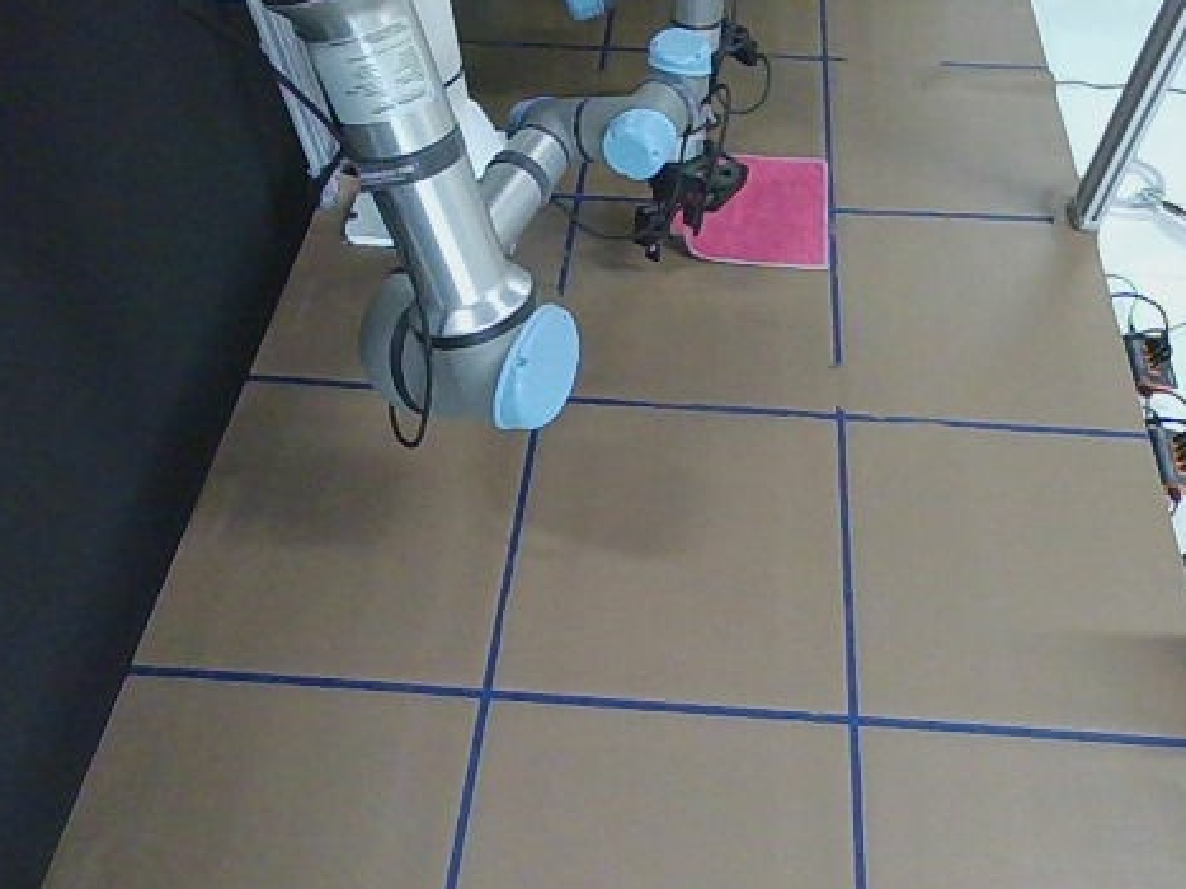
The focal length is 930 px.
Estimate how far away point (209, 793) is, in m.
0.959
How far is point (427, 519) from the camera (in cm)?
114.7
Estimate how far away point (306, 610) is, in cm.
107.8
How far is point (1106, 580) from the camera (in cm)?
109.8
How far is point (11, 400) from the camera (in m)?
0.933
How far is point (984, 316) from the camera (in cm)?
133.7
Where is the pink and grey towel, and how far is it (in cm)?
(778, 214), 144.8 cm
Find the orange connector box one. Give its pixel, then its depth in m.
(1151, 356), 1.370 m
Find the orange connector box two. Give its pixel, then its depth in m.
(1174, 440), 1.293 m
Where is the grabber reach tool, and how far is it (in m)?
(1139, 186), 1.627 m
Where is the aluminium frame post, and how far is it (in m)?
(1133, 115), 1.263 m
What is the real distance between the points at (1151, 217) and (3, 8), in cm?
162.8
